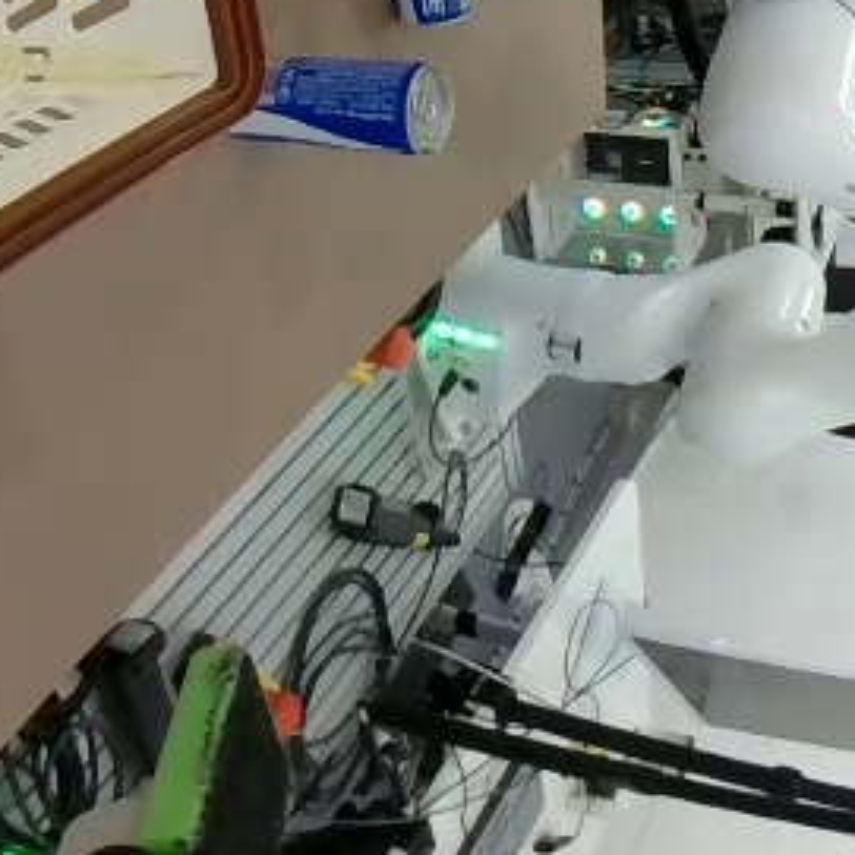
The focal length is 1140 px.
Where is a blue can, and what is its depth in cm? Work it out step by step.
Position in the image: (342, 105)
Edge pixels: (341, 147), (348, 62)
Apparent size = sqrt((348 - 341)**2 + (147 - 62)**2) = 85 px
Real size ~ 4.8 cm
Distance from the camera = focal length * real size / apparent size = 1140 * 4.8 / 85 = 64.4 cm
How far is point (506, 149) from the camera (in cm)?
101.6
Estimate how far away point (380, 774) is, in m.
1.14
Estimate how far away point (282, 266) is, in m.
0.74
